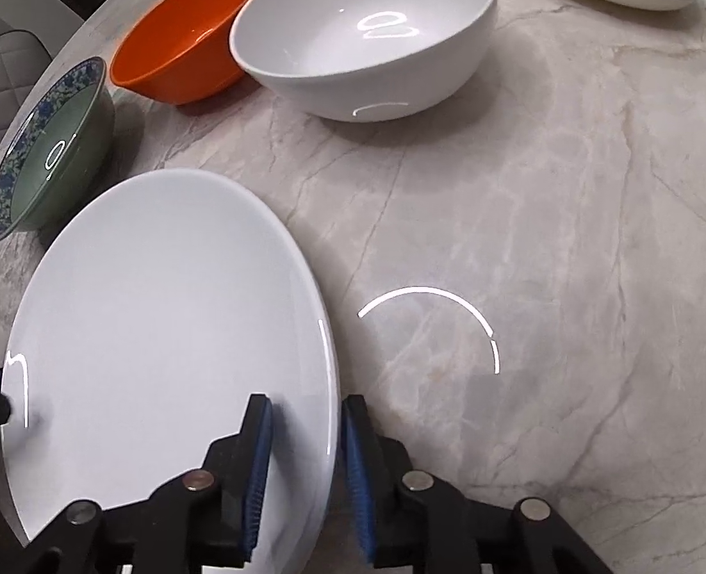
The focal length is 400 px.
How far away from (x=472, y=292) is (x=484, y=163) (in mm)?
53

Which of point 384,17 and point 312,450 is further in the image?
point 384,17

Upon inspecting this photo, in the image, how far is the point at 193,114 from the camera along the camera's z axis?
20.9 centimetres

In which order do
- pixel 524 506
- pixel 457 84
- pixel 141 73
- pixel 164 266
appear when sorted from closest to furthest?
1. pixel 524 506
2. pixel 457 84
3. pixel 164 266
4. pixel 141 73

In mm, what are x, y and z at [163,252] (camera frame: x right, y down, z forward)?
(-86, -17, 165)

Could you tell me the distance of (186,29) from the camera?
21.3 cm

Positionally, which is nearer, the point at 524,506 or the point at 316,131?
the point at 524,506

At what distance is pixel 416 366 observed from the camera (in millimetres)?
129

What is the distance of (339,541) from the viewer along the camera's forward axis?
0.383 ft

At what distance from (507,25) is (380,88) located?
0.112 meters

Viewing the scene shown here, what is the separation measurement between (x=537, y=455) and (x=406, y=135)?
13.1 centimetres

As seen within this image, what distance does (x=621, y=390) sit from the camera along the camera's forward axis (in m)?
0.105

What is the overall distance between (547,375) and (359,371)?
0.211ft

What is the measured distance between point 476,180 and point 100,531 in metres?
0.158

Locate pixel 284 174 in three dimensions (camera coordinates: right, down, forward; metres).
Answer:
(-0.030, -0.051, 0.170)

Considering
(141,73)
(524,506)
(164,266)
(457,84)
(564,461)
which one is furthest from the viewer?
(141,73)

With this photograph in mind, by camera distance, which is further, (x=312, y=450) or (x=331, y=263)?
(x=331, y=263)

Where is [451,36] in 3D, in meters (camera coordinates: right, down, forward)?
(0.032, -0.076, 0.099)

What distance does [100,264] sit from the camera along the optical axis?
0.176 m

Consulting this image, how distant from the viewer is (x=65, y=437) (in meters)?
0.158

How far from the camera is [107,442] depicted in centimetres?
15.2

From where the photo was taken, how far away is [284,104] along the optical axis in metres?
0.185

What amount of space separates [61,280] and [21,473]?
4.77 inches
